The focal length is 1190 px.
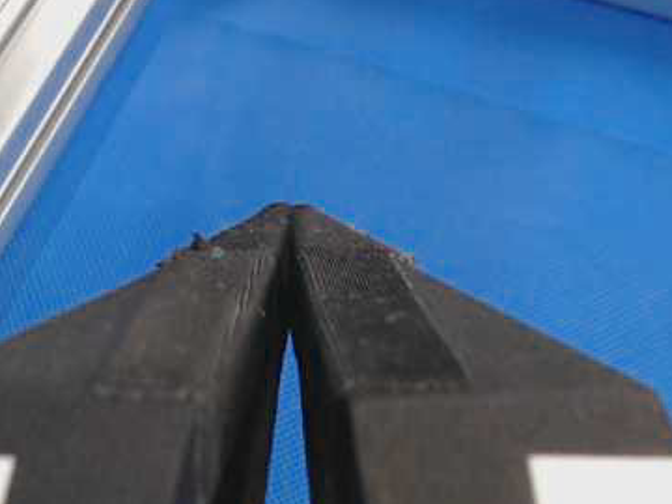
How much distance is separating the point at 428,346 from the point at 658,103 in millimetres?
228

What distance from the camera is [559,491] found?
0.068m

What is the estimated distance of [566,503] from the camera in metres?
0.068

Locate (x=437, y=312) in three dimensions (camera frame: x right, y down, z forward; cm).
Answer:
(0.8, 0.5, 10.0)

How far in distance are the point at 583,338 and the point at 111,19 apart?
0.431 feet

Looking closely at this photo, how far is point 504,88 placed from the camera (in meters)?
0.297

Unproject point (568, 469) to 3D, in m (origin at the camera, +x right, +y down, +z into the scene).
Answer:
(0.013, 0.013, 0.070)

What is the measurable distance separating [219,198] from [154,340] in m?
0.178

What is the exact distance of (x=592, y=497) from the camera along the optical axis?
0.223ft

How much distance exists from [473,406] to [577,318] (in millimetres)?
191

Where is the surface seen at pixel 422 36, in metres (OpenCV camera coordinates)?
(0.022, -0.055, 0.304)

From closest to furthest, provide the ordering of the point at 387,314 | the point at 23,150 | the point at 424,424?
the point at 424,424
the point at 387,314
the point at 23,150

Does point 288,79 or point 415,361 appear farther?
point 288,79

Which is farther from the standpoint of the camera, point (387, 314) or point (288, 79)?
point (288, 79)

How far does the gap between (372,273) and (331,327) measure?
21mm

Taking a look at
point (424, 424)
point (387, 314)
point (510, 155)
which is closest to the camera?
point (424, 424)

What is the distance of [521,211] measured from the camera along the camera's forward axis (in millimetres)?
275

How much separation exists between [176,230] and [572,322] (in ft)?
0.289

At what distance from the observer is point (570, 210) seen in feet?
0.910

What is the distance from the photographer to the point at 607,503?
6.8 cm

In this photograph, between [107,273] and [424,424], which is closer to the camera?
[424,424]

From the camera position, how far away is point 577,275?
0.878 ft

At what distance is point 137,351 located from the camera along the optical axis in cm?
8.7
